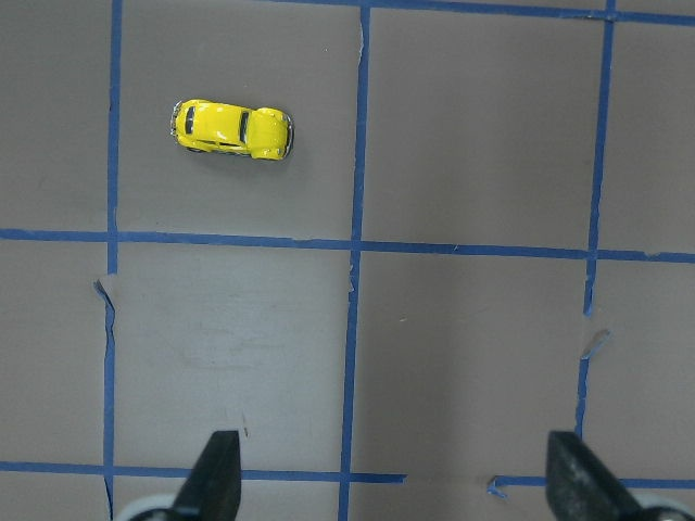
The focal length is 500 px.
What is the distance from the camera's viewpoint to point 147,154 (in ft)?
1.627

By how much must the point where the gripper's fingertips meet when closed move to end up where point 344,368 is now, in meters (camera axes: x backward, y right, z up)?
(-0.353, -0.018, -0.051)

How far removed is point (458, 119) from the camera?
0.502m

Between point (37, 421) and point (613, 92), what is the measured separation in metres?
0.668

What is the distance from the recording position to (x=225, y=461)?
0.130m

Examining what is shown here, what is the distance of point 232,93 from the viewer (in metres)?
0.495

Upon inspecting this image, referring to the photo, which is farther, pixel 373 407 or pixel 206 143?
pixel 373 407

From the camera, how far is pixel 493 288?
20.18 inches

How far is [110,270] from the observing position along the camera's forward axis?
0.501 m

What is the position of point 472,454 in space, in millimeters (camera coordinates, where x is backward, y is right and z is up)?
(-522, 127, -199)

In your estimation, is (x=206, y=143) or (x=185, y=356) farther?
(x=185, y=356)

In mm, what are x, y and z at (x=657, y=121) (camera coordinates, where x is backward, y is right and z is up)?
(-508, 310, 143)

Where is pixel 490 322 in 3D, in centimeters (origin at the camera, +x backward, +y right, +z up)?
(-51.5, 14.3, -6.2)

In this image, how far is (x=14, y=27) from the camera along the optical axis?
48.5 centimetres

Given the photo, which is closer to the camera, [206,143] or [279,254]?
[206,143]

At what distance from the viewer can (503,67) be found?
0.500 metres

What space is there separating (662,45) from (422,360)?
0.400 metres

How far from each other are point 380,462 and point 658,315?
325 millimetres

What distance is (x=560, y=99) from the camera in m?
0.504

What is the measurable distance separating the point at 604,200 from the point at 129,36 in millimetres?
498

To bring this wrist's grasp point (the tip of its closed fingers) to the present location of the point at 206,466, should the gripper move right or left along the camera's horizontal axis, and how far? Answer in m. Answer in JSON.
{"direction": "left", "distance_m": 0.048}

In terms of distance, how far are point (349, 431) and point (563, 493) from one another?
0.403m

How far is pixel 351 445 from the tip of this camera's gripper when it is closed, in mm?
381

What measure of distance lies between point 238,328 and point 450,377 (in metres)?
0.221

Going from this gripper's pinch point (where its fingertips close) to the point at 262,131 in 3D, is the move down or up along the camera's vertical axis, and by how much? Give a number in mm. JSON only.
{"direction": "up", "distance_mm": 178}
